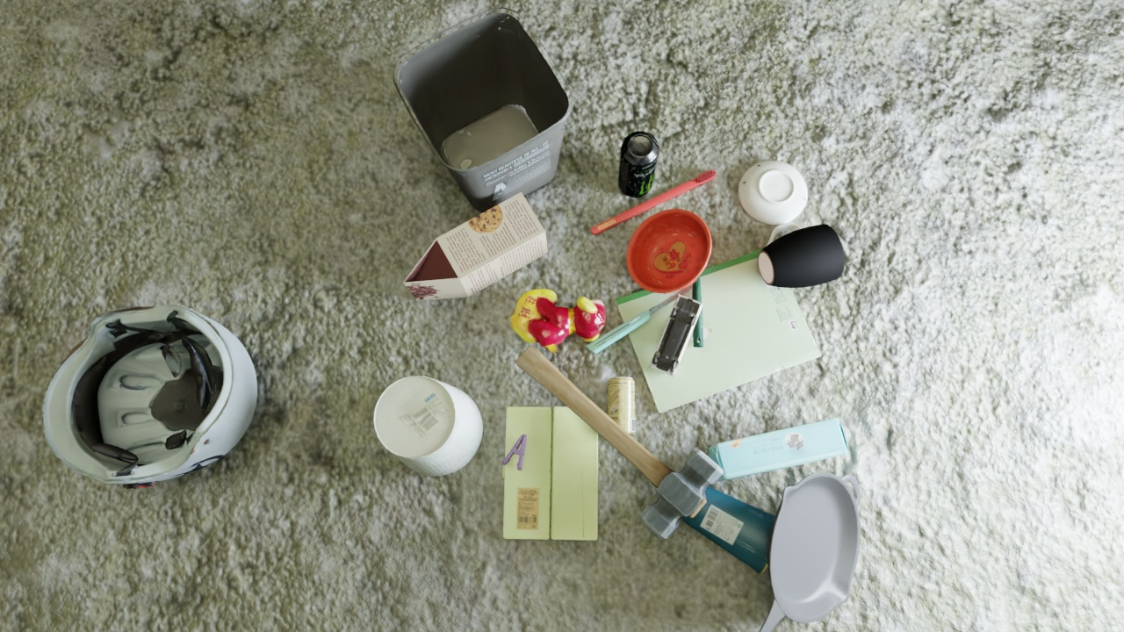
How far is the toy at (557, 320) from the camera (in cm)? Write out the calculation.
Edges: (511, 315), (600, 334)
Real size ~ 13.1 cm
Apparent size = sqrt((600 - 511)**2 + (334 - 315)**2) = 91 px
Focal length ~ 810 px
Depth = focal length * real size / apparent size = 810 * 13.1 / 91 = 116.6 cm
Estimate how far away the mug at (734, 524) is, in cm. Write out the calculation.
Edges: (686, 517), (765, 570)
Real size ~ 12.8 cm
Apparent size = sqrt((765 - 686)**2 + (570 - 517)**2) = 95 px
Depth = focal length * real size / apparent size = 810 * 12.8 / 95 = 109.1 cm
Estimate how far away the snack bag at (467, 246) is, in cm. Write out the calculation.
Edges: (409, 290), (538, 219)
Real size ~ 21.4 cm
Apparent size = sqrt((538 - 409)**2 + (290 - 219)**2) = 147 px
Depth = focal length * real size / apparent size = 810 * 21.4 / 147 = 117.9 cm
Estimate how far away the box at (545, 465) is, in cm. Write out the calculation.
Edges: (550, 407), (550, 539)
Real size ~ 18.5 cm
Apparent size = 539 - 407 = 132 px
Depth = focal length * real size / apparent size = 810 * 18.5 / 132 = 113.5 cm
